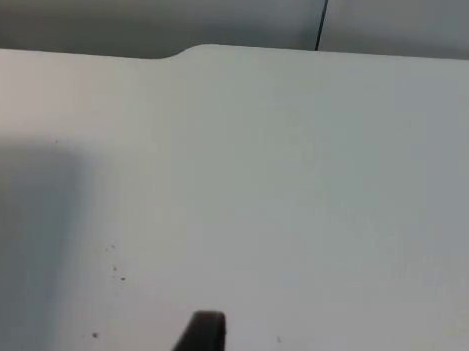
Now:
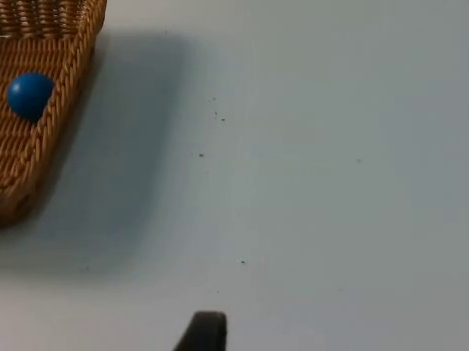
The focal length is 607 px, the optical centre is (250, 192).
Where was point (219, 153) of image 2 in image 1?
[117, 329]
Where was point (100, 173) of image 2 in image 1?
out of view
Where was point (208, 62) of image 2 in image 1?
[107, 189]
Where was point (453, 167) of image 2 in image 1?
[381, 348]
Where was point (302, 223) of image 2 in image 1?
out of view
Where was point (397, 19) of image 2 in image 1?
[323, 131]
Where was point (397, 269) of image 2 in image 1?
out of view
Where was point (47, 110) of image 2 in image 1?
out of view
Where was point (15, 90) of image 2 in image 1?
out of view
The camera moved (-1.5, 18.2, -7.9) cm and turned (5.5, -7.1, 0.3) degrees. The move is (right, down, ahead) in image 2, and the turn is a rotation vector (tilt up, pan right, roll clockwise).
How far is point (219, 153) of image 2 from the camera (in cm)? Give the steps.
Match in image 1: (117, 329)
Lens distortion: small
Corrected for the turn = (117, 329) rotated by (-5.5, 7.1, -0.3) degrees = (193, 389)
Parallax in y = 389 - 153 = 236 px
Pixels from centre = 389 - 192 = 197 px
Depth = (focal length × move down - pixels from centre × move ahead) / parallax = (607 × 18.2 - 197 × (-7.9)) / 236 = (11047.4 - (-1556.3)) / 236 = 12603.7 / 236 = 53.4 cm
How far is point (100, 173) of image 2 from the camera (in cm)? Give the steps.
Match in image 1: out of view, so can't triangulate
Depth by eye ≈ 52.6 cm
